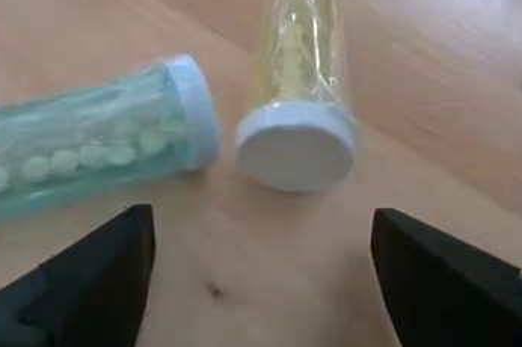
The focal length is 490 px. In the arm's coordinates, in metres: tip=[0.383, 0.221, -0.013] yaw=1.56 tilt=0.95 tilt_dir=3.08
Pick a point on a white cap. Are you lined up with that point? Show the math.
White cap: pixel (294, 135)
Spot straight below the gripper: (267, 233)
Gap right in the picture ≈ 0.003 m
Gap up in the picture ≈ 0.012 m
Picture right, in the arm's axes = (cos(yaw), sin(yaw)) = (cos(1.56), sin(1.56)) = (0.011, 1.000)
Picture up, in the arm's axes = (-sin(yaw), cos(yaw)) = (-1.000, 0.011)
Move = gap right × picture right + gap up × picture up = 0.003 × (0.011, 1.000) + 0.012 × (-1.000, 0.011) = (-0.012, 0.003) m
Target = tip + move = (0.383, 0.221) + (-0.012, 0.003) = (0.371, 0.224) m
Length of the move = √((-0.012)² + 0.003²) = 0.012 m
Lined up (within 0.02 m)? 0.012 < 0.02, so yes
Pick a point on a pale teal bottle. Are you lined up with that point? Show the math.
Pale teal bottle: pixel (53, 150)
Spot straight below the gripper: (267, 233)
Gap right in the picture ≈ -0.045 m
Gap up in the picture ≈ 0.006 m
Picture right, in the arm's axes = (cos(yaw), sin(yaw)) = (cos(1.56), sin(1.56)) = (0.011, 1.000)
Picture up, in the arm's axes = (-sin(yaw), cos(yaw)) = (-1.000, 0.011)
Move = gap right × picture right + gap up × picture up = -0.045 × (0.011, 1.000) + 0.006 × (-1.000, 0.011) = (-0.006, -0.045) m
Target = tip + move = (0.383, 0.221) + (-0.006, -0.045) = (0.377, 0.176) m
Length of the move = √((-0.006)² + (-0.045)²) = 0.045 m
Lined up (within 0.02 m)? 0.045 ≥ 0.02, so no
